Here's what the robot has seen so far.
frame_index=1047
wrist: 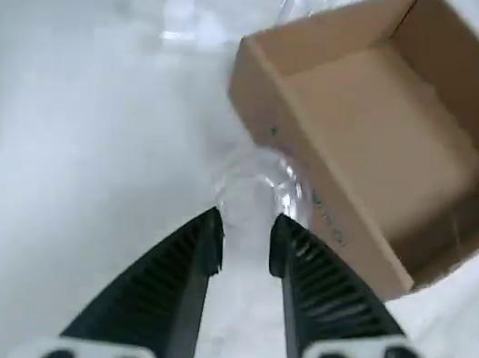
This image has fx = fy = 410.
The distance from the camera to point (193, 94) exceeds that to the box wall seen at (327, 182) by 3.0 inches.
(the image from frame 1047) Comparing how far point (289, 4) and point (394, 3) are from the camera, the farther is point (289, 4).
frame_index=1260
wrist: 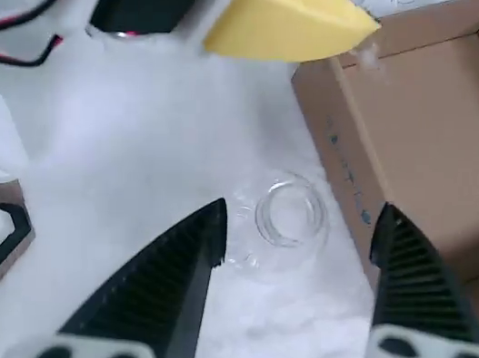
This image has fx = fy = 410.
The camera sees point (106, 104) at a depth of 9.6 inches.
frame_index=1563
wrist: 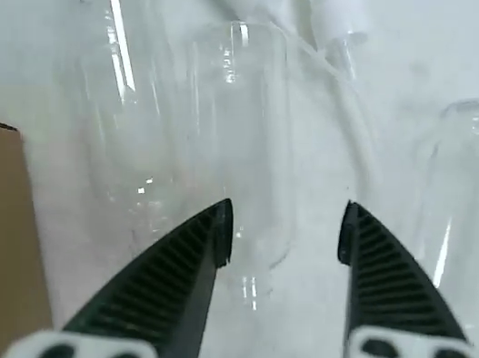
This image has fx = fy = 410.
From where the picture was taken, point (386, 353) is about 3.0 inches away.
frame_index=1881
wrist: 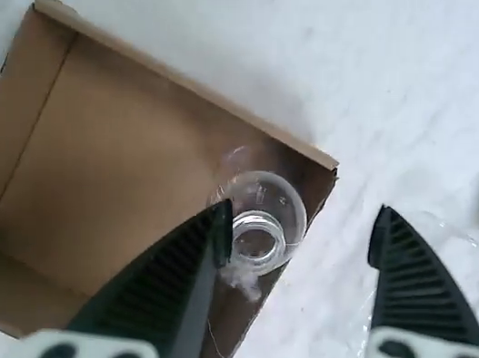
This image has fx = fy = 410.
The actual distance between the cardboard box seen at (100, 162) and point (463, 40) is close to 8.5 inches.
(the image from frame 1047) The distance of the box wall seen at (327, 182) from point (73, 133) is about 6.0 inches.
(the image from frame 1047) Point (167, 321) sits 3.5 inches from the camera.
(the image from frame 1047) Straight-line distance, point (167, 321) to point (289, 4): 12.0 inches.
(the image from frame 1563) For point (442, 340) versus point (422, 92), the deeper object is point (422, 92).
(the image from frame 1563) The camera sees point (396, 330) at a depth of 3.2 inches.
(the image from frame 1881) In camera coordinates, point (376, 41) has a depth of 8.8 inches.
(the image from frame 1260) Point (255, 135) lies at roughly 9.8 inches from the camera.
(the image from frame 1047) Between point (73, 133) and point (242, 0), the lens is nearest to point (73, 133).
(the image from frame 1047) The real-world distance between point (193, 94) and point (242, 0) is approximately 4.1 inches.
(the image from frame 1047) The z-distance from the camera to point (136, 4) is 11.9 inches.
